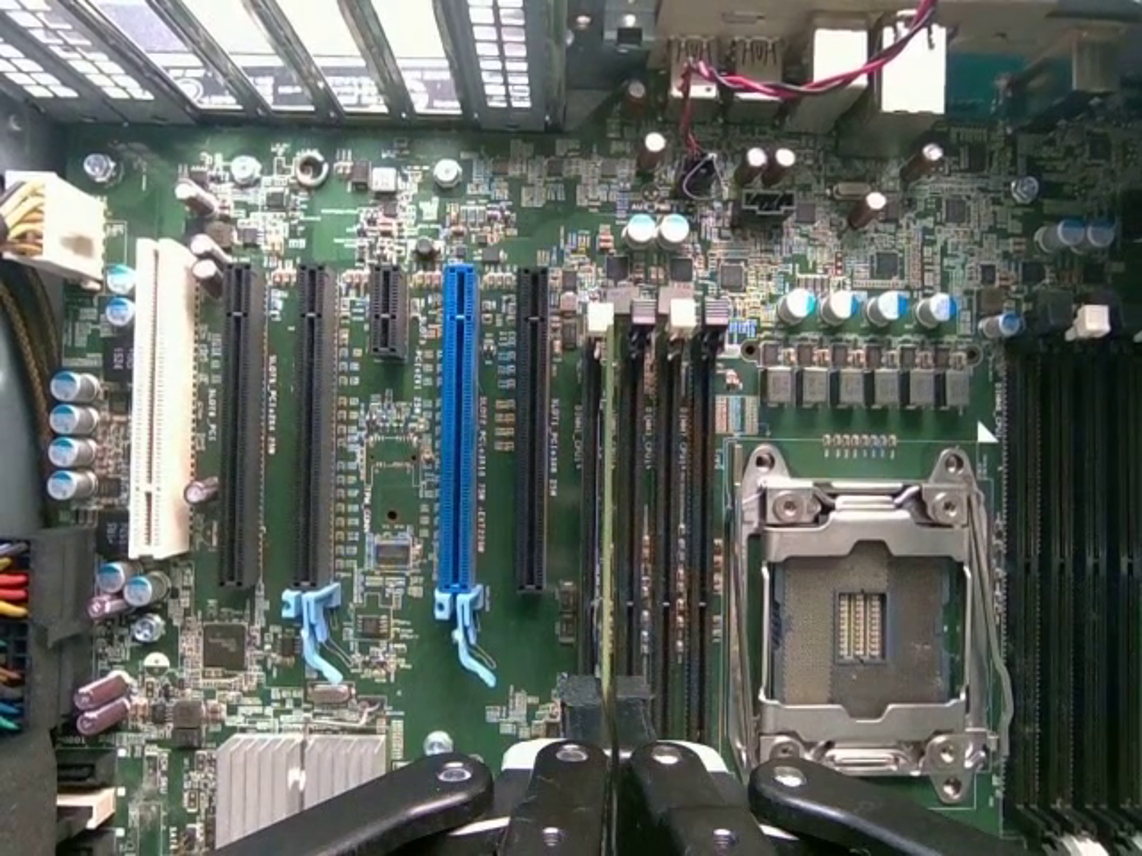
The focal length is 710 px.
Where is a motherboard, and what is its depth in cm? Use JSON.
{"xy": [461, 423], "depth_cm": 19.6}
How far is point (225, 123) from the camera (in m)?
0.203
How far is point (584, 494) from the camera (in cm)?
20.2
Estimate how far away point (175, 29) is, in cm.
15.9
